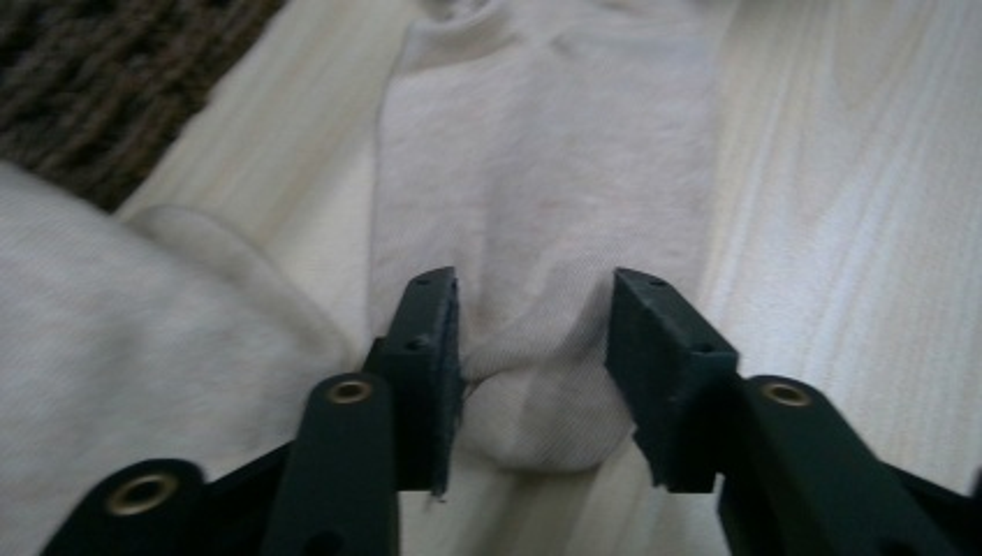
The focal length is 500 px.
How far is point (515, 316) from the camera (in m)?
0.100
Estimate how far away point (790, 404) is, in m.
0.064
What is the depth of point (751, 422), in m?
0.062
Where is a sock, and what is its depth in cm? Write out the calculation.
Position in the image: (547, 133)
Edges: (373, 224), (702, 239)
Size in the image = √((702 − 373)² + (239 − 224)²) = 329 px
Actual size ≈ 8.0 cm
Depth = focal length × actual size / size in the image = 500 × 8.0 / 329 = 12.2 cm
